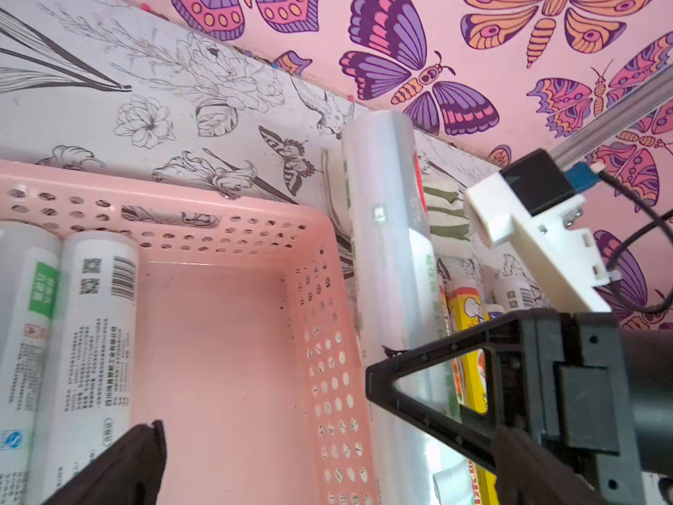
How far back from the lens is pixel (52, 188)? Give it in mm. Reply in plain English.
Pixel (52, 188) appears at a camera distance of 208 millimetres.
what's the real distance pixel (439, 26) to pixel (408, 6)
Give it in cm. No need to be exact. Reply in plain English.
The real-world distance between pixel (439, 26) and pixel (408, 6) is approximately 6 centimetres.
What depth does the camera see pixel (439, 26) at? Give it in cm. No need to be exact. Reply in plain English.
Pixel (439, 26) is at a depth of 51 centimetres.
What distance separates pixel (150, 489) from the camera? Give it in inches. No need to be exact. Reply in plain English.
Relative to the camera, pixel (150, 489) sits at a depth of 3 inches.
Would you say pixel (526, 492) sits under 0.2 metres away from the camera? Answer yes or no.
Yes.
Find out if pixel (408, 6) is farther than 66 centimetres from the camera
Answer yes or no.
No.
